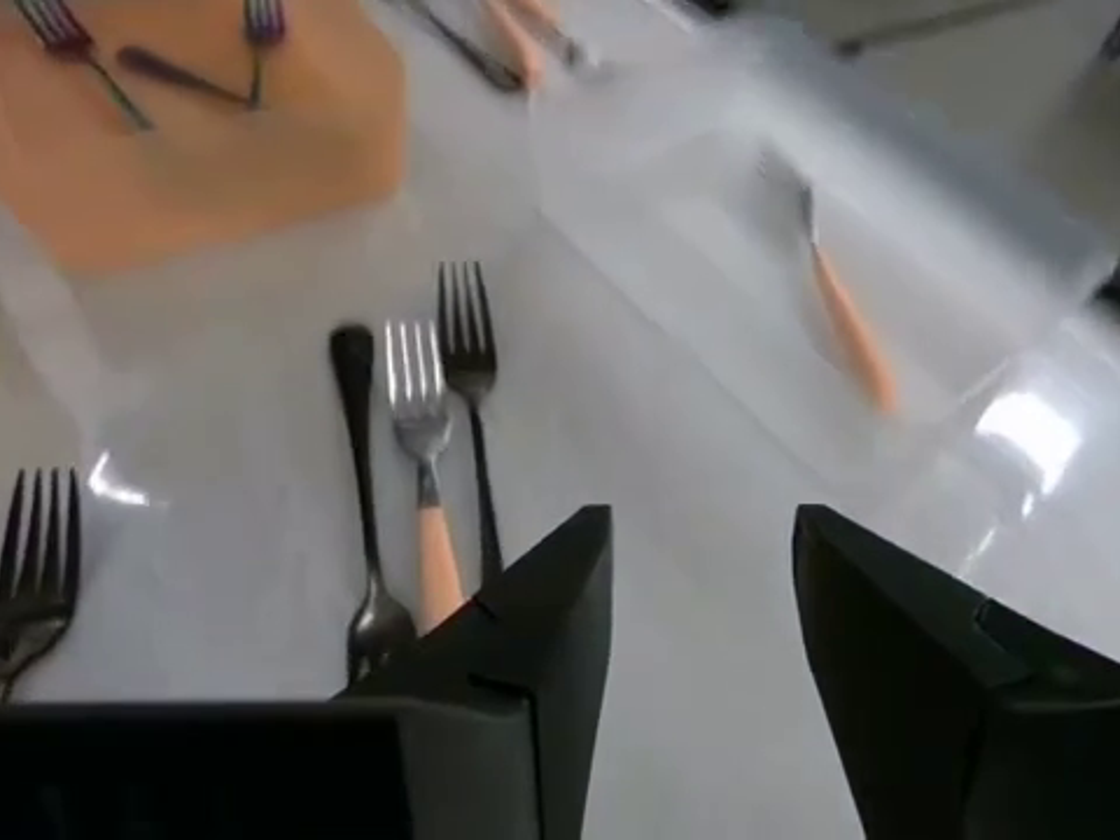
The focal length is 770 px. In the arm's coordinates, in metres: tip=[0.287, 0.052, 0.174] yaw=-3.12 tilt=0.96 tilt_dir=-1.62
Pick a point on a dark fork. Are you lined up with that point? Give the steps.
Dark fork: at (33, 603)
Going straight down, the gripper lands at: (624, 767)
Offset right in the picture ≈ -0.208 m
Offset up in the picture ≈ 0.047 m
Picture right, in the arm's axes = (cos(yaw), sin(yaw)) = (cos(-3.12), sin(-3.12)) = (-1.000, -0.022)
Picture up, in the arm's axes = (-sin(yaw), cos(yaw)) = (0.022, -1.000)
Move = offset right × picture right + offset up × picture up = -0.208 × (-1.000, -0.022) + 0.047 × (0.022, -1.000) = (0.209, -0.042) m
Goal = tip + move = (0.287, 0.052) + (0.209, -0.042) = (0.496, 0.010) m
Distance to move = √(0.209² + (-0.042)²) = 0.213 m
Lined up (within 0.02 m)? 0.213 ≥ 0.02, so no
